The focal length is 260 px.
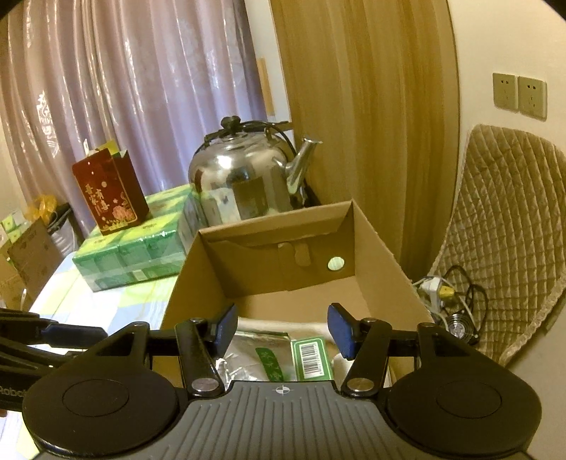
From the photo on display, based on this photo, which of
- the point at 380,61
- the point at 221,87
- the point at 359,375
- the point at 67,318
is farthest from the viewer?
the point at 221,87

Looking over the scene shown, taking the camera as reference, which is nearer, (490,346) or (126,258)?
(126,258)

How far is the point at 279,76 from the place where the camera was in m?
0.538

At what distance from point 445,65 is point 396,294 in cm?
65.7

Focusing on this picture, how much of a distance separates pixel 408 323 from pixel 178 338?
189mm

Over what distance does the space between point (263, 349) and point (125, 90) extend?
144.3 centimetres

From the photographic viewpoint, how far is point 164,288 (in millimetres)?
450

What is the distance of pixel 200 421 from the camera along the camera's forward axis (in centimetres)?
4.3

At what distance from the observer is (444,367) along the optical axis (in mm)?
57

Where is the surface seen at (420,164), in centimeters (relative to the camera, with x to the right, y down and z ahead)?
(37.9, -22.1, 62.7)

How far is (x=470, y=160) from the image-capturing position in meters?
0.509

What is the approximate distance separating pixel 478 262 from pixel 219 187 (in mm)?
642

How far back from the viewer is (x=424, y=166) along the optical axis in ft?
2.076

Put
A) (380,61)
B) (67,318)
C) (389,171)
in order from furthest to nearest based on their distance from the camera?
(389,171) > (380,61) > (67,318)

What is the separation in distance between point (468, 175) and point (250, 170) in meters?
0.529

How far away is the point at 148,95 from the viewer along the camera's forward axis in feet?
3.566

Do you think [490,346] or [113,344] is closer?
[113,344]

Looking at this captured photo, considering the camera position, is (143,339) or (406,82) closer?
(143,339)

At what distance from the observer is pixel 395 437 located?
3.8 cm

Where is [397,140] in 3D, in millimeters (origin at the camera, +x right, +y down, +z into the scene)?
(292, -264, 587)

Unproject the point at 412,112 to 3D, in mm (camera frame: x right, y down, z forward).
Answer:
(329, -334, 547)

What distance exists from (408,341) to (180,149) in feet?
4.760

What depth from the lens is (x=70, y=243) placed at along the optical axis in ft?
3.891
